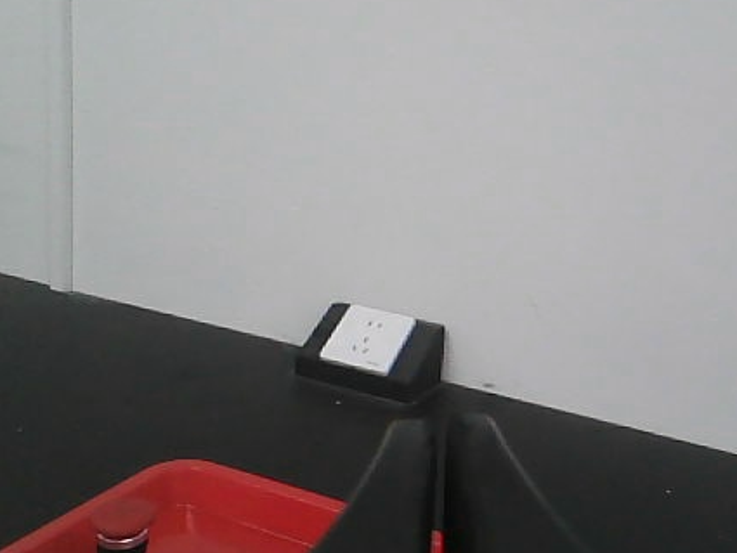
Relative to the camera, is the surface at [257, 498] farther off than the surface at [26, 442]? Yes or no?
No.
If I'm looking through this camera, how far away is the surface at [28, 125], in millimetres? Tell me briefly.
Estimated at 1226 millimetres.
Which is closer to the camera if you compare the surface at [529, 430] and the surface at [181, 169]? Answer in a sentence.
It's the surface at [529, 430].
